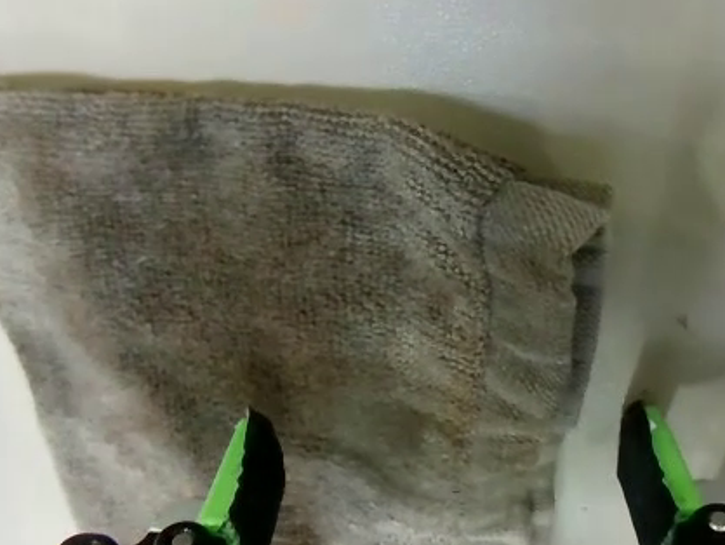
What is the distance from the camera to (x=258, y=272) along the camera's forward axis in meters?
0.137

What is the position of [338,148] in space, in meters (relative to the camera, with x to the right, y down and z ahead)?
(-0.005, -0.023, 0.117)

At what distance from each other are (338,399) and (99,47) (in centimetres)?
9.8

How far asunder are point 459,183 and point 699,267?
5.5cm

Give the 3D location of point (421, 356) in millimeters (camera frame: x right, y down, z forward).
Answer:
(12, 18, 133)

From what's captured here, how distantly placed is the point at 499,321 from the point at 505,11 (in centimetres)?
5.9

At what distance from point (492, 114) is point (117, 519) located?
0.633 ft

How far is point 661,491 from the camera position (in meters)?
0.099

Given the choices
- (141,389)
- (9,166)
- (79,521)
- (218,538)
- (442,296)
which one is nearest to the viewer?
(218,538)

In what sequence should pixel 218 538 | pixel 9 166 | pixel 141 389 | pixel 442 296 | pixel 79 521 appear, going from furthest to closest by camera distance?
pixel 79 521 > pixel 141 389 > pixel 9 166 > pixel 442 296 > pixel 218 538

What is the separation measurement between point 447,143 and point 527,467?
0.253ft

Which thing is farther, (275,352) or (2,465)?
(2,465)

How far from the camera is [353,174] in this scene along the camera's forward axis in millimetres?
119

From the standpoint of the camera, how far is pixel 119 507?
0.675 ft

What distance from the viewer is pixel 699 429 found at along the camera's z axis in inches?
5.42

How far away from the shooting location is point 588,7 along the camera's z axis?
0.335ft

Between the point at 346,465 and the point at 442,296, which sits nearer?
the point at 442,296

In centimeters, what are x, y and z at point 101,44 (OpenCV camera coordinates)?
(-6.1, -5.1, 13.1)

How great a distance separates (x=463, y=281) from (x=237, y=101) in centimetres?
5.6

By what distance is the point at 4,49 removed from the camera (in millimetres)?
138

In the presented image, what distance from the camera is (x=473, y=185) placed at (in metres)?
0.112

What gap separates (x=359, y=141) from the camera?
0.115 metres

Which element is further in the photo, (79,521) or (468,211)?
(79,521)
